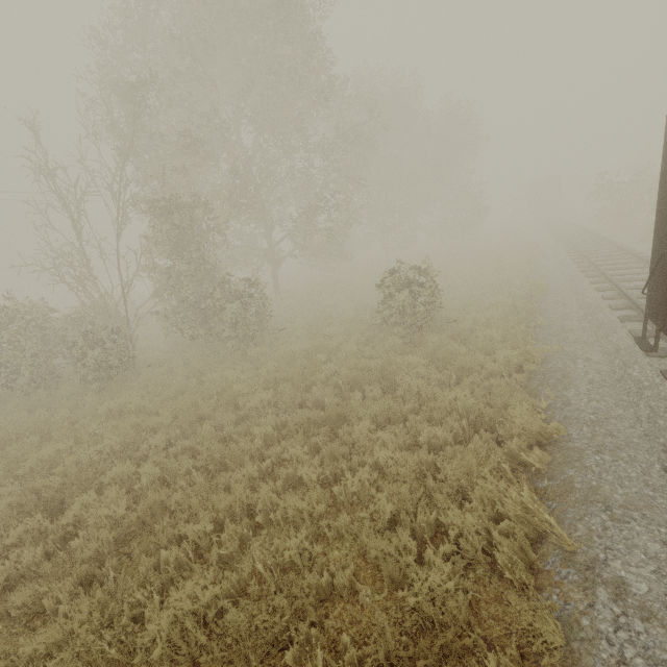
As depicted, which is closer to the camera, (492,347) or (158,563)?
(158,563)

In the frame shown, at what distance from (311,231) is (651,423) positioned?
15449 millimetres

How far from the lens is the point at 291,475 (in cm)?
554

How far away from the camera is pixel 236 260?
2056cm

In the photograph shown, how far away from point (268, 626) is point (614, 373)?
6.80 metres

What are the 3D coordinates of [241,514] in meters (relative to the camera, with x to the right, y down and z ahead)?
(-1.38, 2.70, 4.97)

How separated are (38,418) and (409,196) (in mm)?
25270

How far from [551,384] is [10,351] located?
49.4 ft

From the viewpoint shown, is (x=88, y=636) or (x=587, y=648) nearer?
(x=587, y=648)

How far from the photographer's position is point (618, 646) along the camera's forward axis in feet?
8.38

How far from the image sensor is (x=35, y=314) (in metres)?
11.7

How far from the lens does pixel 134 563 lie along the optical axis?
4.63 metres

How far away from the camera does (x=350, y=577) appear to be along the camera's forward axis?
3.79 metres

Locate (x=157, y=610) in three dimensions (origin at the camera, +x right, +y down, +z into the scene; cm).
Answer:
(-199, 314, 378)

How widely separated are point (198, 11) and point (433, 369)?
1690cm

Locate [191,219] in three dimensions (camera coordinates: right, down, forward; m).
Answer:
(-4.78, -3.83, 11.20)

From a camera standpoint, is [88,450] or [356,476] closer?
[356,476]

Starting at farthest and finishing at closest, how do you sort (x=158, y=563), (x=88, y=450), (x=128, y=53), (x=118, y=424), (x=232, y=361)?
(x=128, y=53)
(x=232, y=361)
(x=118, y=424)
(x=88, y=450)
(x=158, y=563)

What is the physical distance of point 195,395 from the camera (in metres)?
9.36

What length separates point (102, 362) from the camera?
10.7 meters

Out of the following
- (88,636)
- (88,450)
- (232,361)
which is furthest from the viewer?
(232,361)

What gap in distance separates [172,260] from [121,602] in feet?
33.0

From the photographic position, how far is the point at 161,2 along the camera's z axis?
1445cm
